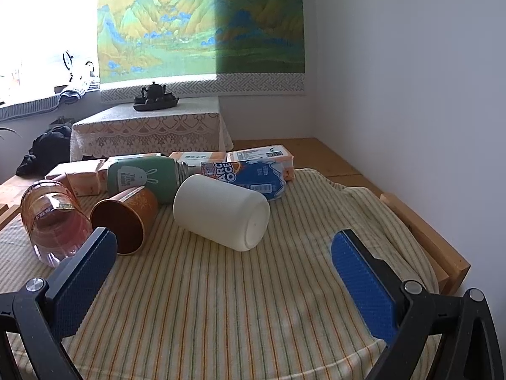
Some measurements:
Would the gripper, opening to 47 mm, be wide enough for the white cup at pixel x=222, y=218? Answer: no
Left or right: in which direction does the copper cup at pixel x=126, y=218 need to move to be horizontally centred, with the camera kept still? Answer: right
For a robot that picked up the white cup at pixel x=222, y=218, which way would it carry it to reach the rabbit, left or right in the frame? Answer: left
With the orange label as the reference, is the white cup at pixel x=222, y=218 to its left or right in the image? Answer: right
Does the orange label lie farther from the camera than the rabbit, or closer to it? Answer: closer
